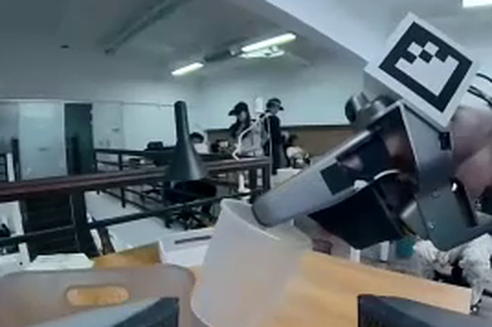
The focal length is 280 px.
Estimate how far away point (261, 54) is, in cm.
506.1
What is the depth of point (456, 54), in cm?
16.4
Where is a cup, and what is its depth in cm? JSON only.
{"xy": [250, 263], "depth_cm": 17.9}
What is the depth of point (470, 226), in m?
0.166
